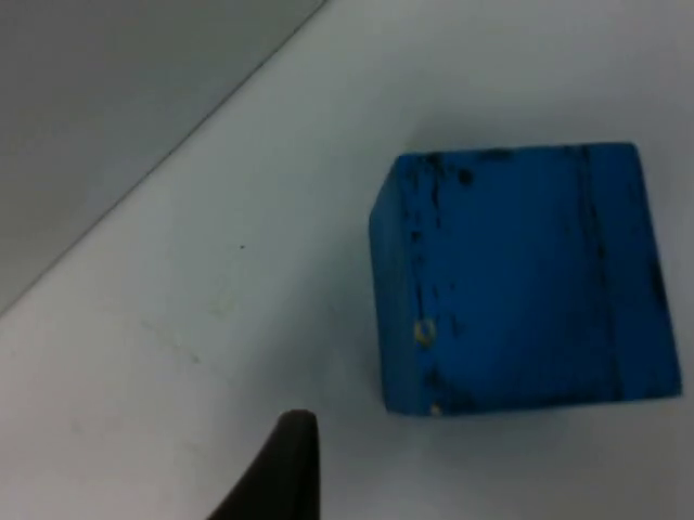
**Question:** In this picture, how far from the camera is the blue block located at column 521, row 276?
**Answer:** 4.5 in

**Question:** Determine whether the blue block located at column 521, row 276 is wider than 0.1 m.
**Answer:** nope

